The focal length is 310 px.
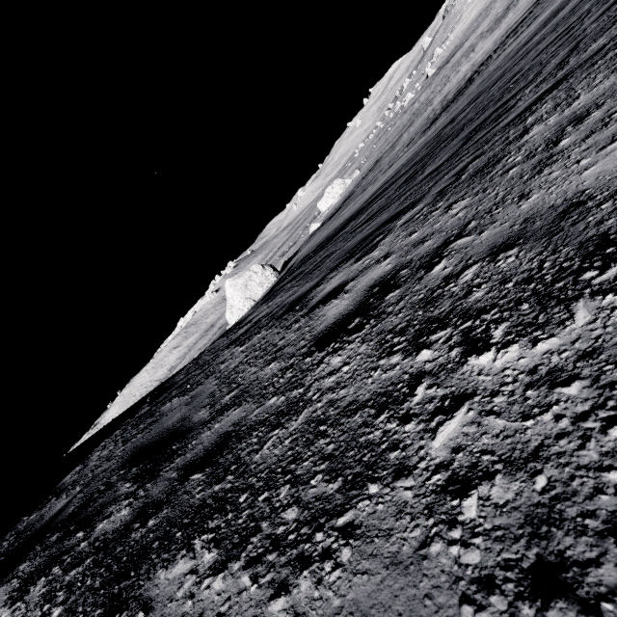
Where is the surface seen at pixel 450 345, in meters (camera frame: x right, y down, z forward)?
(0.63, 0.16, 1.37)

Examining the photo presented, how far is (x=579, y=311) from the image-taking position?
3.40 ft

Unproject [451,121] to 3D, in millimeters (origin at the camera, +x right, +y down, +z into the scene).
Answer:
(5797, -7554, 12492)

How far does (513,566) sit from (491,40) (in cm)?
4413

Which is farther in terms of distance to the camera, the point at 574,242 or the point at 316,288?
the point at 316,288

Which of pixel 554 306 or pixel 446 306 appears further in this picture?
pixel 446 306

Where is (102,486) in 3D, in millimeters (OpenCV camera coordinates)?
(-2175, 1879, 3260)

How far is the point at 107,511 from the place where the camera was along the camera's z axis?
2.52 meters

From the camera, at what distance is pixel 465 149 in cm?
531

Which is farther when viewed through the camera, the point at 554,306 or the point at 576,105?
the point at 576,105

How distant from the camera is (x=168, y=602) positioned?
3.97 feet

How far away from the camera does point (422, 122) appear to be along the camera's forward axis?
93.7ft

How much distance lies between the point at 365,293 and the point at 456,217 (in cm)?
98

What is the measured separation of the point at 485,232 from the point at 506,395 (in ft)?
4.44

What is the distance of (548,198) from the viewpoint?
1.77 meters

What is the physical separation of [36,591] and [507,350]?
3.21m

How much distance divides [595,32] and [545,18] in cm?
1570

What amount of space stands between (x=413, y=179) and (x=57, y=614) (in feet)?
29.0

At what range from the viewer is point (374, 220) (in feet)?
21.4

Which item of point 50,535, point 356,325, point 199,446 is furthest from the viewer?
point 50,535

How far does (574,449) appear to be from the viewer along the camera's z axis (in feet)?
2.46

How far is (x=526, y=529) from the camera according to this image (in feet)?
2.28

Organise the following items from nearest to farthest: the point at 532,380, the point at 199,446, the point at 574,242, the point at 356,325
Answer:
the point at 532,380 → the point at 574,242 → the point at 356,325 → the point at 199,446
